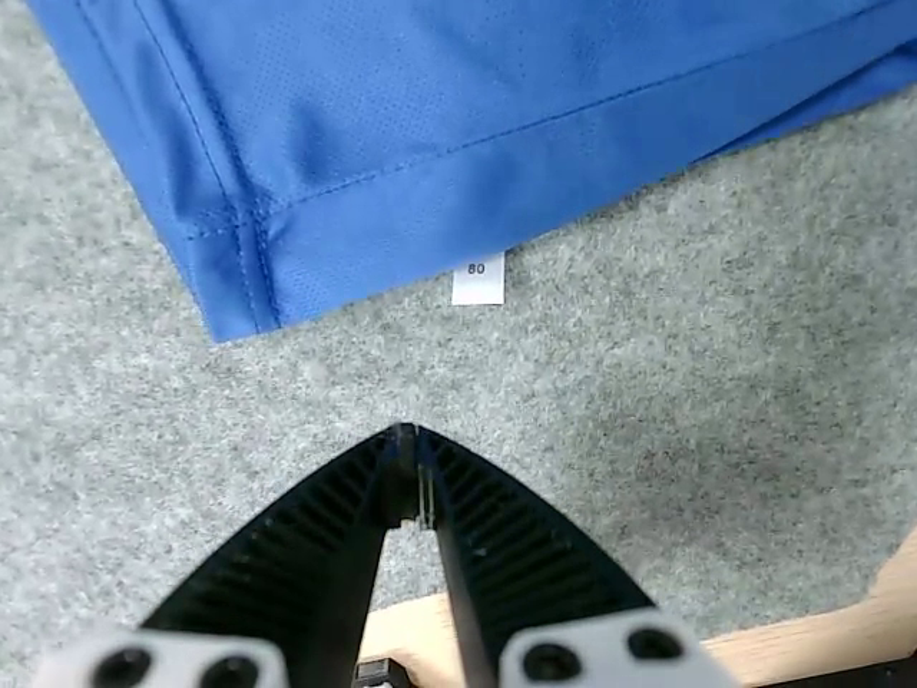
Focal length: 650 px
Prompt: Exceeds 0.03m in width: the small white tag at 479,280?
Response: No.

Prompt: What's the distance from my viewpoint to the small white tag at 479,280? A rough figure will do.
Response: Looks like 0.18m.

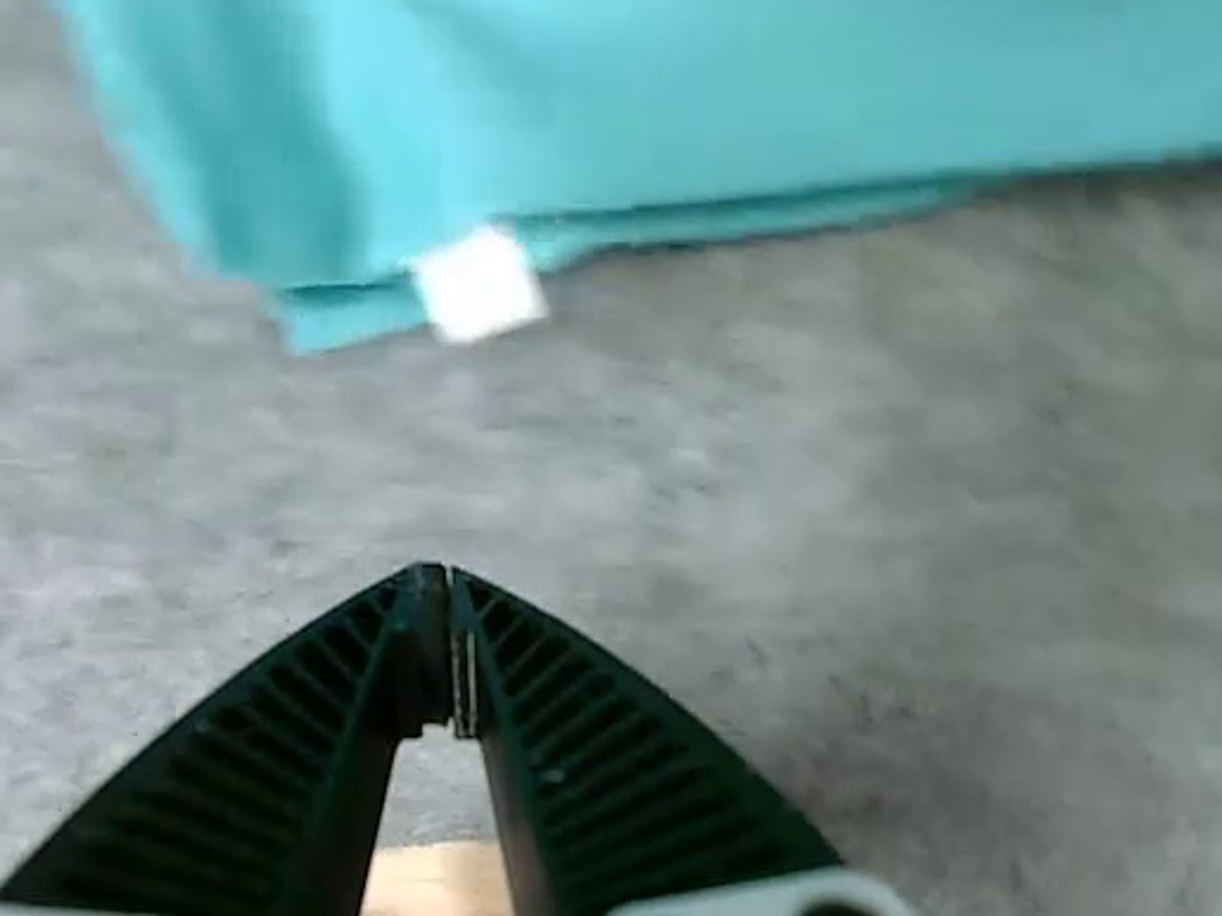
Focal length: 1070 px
Prompt: What's the distance from my viewpoint to the white tag at 478,285? A rough figure will do.
Response: Looks like 0.15m.

